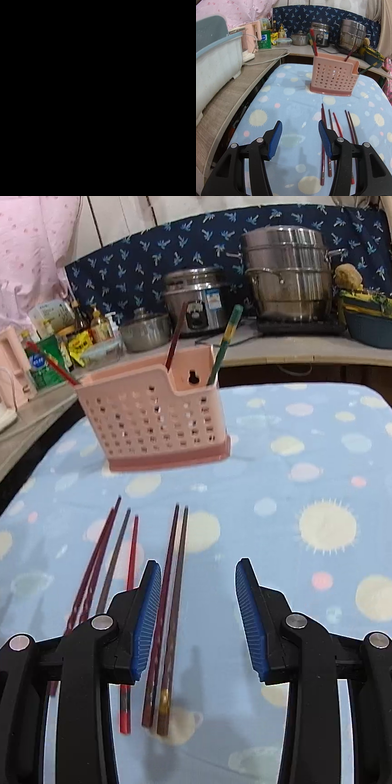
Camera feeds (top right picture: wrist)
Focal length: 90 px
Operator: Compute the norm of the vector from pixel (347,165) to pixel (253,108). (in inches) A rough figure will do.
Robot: About 12 in apart.
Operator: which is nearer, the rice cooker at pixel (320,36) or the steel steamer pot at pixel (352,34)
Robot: Closer: the steel steamer pot
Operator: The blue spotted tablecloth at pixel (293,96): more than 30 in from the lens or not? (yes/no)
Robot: no
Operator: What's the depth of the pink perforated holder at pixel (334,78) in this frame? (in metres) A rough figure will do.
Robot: I'd estimate 0.30 m.
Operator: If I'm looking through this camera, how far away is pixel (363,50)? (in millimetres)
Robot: 682 mm.
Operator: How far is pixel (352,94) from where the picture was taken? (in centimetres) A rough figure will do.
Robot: 35 cm.
